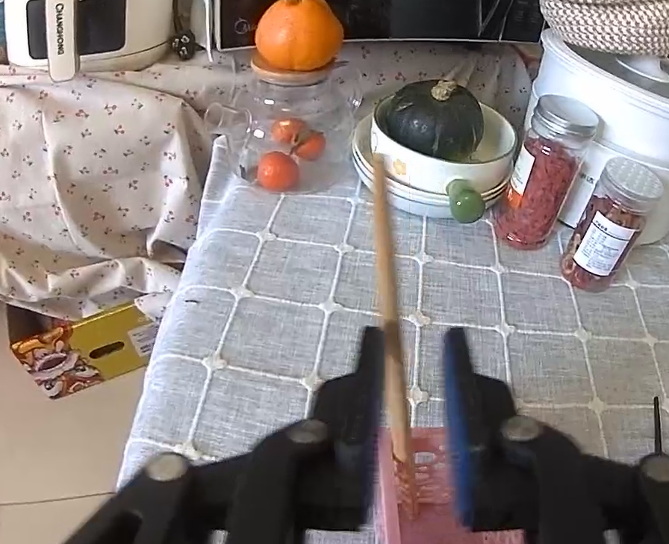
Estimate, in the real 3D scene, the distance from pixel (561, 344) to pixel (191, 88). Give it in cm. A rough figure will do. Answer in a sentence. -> The segment joining pixel (561, 344) and pixel (191, 88) has a length of 46 cm.
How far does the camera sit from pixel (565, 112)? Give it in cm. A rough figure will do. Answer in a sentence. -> Pixel (565, 112) has a depth from the camera of 33 cm.
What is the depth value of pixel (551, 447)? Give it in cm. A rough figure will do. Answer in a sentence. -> Relative to the camera, pixel (551, 447) sits at a depth of 7 cm.
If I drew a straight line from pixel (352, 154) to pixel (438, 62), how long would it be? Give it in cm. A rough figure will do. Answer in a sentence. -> The Euclidean distance from pixel (352, 154) to pixel (438, 62) measures 21 cm.
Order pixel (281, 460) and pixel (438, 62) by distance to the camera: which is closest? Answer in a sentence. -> From the camera's viewpoint, the closer of pixel (281, 460) and pixel (438, 62) is pixel (281, 460).
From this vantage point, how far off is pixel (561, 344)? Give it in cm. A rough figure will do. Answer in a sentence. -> Along the camera's viewing axis, pixel (561, 344) is 34 cm out.
